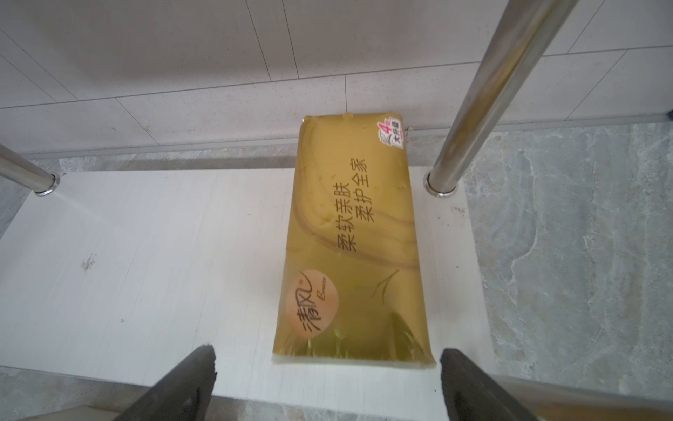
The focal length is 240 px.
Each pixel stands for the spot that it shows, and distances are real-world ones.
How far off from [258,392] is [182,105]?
0.370m

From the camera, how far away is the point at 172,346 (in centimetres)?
20.0

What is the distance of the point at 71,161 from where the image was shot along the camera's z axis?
16.46 inches

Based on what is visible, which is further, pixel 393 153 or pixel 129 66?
pixel 129 66

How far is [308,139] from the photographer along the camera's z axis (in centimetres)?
16.9

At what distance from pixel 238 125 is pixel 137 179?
15.8cm

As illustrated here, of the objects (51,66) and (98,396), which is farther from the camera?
(51,66)

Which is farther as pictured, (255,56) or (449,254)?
(255,56)

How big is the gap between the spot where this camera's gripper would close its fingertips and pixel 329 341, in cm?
2.2

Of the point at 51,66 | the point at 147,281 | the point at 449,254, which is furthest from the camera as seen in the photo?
the point at 51,66

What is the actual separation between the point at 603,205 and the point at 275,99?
414 millimetres

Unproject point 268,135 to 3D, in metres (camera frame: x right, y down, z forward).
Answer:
(-0.095, -0.134, 0.390)

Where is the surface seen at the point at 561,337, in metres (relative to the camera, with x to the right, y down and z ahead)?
(0.222, 0.100, 0.222)

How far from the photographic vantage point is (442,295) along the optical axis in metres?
0.189

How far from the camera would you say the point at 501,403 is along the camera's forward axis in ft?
0.212

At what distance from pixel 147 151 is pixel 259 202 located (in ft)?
0.989

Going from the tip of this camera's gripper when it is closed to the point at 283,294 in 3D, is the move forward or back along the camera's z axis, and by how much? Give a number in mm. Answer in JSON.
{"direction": "forward", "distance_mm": 39}

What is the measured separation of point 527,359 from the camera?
21.9 cm

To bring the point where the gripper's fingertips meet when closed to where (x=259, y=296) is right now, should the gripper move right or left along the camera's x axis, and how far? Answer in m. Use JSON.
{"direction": "left", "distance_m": 0.059}

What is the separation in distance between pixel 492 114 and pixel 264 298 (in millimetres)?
208

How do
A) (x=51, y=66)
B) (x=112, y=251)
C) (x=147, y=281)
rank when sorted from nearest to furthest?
(x=147, y=281)
(x=112, y=251)
(x=51, y=66)

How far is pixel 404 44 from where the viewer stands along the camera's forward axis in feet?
0.863

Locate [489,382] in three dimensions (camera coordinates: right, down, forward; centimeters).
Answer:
(5.1, 4.5, 7.2)

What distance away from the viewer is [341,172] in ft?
0.492

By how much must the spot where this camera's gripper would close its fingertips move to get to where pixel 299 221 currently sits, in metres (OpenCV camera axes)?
(-0.017, -0.051, 0.052)

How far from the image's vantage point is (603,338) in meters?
0.217

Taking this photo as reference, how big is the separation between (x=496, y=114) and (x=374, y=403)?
0.195 meters
